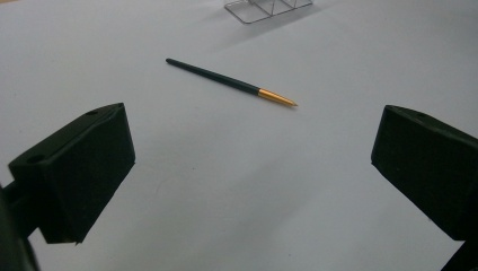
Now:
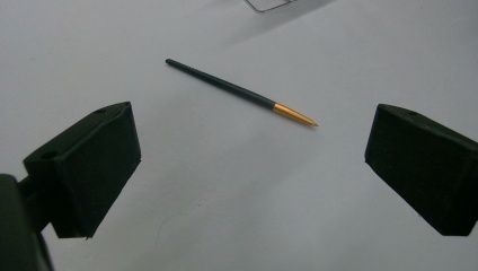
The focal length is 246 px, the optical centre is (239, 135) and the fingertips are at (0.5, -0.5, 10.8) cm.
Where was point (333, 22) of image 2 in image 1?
[310, 30]
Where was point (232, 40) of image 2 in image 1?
[223, 44]
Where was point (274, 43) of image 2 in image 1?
[259, 46]
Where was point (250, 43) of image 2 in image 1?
[239, 46]
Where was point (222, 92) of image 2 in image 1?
[215, 83]
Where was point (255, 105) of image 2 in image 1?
[243, 92]
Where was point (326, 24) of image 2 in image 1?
[304, 31]
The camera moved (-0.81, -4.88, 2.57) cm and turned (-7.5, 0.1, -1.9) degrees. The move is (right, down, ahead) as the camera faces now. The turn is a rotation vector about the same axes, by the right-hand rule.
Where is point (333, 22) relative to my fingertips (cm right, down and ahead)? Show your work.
In image 1: (310, 30)
Lens distortion: small
Corrected for the turn = (310, 30) rotated by (7.5, -0.1, 1.9) degrees = (319, -8)
Disparity in y = -8 - 22 = -30 px
Pixels from centre = -8 - 135 = -143 px
Depth = (focal length × move down - pixels from centre × move ahead) / disparity = (246 × (-4.88) - (-143) × 2.57) / (-30) = (-1200.48 - (-367.51)) / (-30) = -832.97 / (-30) = 27.8 cm
Right of the camera ≈ 10.7 cm
Down from the camera ≈ -12.9 cm
Offset = (right, down, depth) - fingertips = (10.7, -12.9, 27.8) - (0.5, -0.5, 10.8) = (10.2, -12.4, 17.0) cm
If I closed now, would that point be between the fingertips? no
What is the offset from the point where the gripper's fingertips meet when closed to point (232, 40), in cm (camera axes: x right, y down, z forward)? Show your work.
In image 1: (223, 44)
Lens distortion: small
Corrected for the turn = (223, 44) rotated by (7.5, -0.1, 1.9) degrees = (225, 5)
Disparity in y = 5 - 40 = -35 px
Pixels from centre = 5 - 135 = -130 px
Depth = (focal length × move down - pixels from centre × move ahead) / disparity = (246 × (-4.88) - (-130) × 2.57) / (-35) = (-1200.48 - (-334.1)) / (-35) = -866.38 / (-35) = 24.8 cm
Right of the camera = (x - centre x) × depth / focal length = (232 - 239) × 24.8 / 246 = -0.7 cm
Down from the camera = (y - centre y) × depth / focal length = (40 - 135) × 24.8 / 246 = -9.6 cm
Offset = (right, down, depth) - fingertips = (-0.7, -9.6, 24.8) - (0.5, -0.5, 10.8) = (-1.2, -9.1, 14.0) cm
If I closed now, would that point be between the fingertips? no
